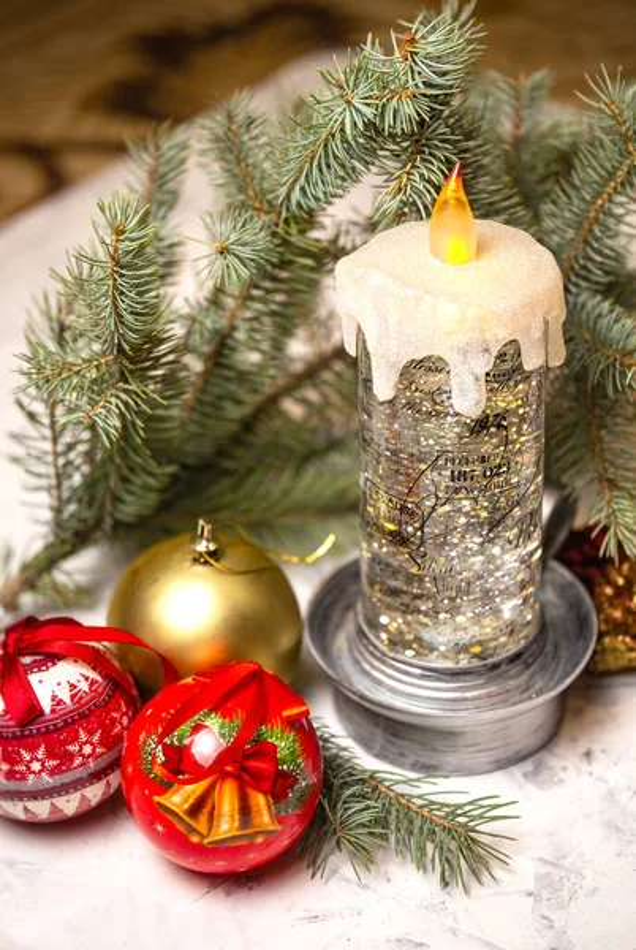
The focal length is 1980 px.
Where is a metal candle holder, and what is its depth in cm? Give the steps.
Position in the image: (451, 695)
Endpoints: (337, 686), (581, 670)
Span in pixels = sqrt((581 - 337)^2 + (686 - 670)^2) = 245 px
Physical span ≈ 10.7 cm
Depth = focal length * physical span / span in pixels = 1980 * 10.7 / 245 = 86.5 cm
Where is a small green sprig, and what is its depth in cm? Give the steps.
Position in the image: (401, 820)
Endpoints: (320, 800), (507, 855)
Span in pixels = sqrt((507 - 320)^2 + (855 - 800)^2) = 195 px
Physical span ≈ 8.1 cm
Depth = focal length * physical span / span in pixels = 1980 * 8.1 / 195 = 82.2 cm
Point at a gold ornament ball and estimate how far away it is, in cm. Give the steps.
Position in the image: (206, 607)
Endpoints: (111, 604), (299, 611)
Span in pixels = sqrt((299 - 111)^2 + (611 - 604)^2) = 188 px
Physical span ≈ 8.2 cm
Depth = focal length * physical span / span in pixels = 1980 * 8.2 / 188 = 86.4 cm
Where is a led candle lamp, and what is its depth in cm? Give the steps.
Position in the image: (450, 431)
Endpoints: (450, 664), (454, 170)
Span in pixels = sqrt((454 - 450)^2 + (664 - 170)^2) = 494 px
Physical span ≈ 19.9 cm
Depth = focal length * physical span / span in pixels = 1980 * 19.9 / 494 = 79.8 cm
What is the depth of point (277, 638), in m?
0.869
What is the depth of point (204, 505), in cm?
98.8
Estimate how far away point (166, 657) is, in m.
0.859
